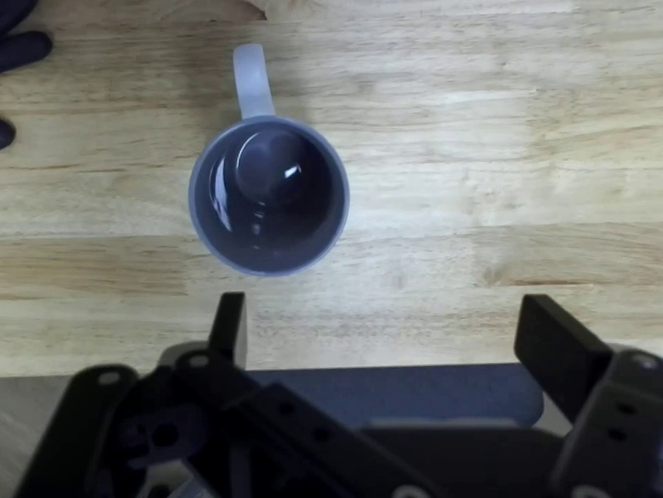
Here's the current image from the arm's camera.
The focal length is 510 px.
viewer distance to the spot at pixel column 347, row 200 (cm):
26.4
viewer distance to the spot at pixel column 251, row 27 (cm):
35.3
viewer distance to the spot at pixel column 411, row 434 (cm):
9.6
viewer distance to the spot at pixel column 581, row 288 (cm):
43.5
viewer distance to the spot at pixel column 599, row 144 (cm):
40.0
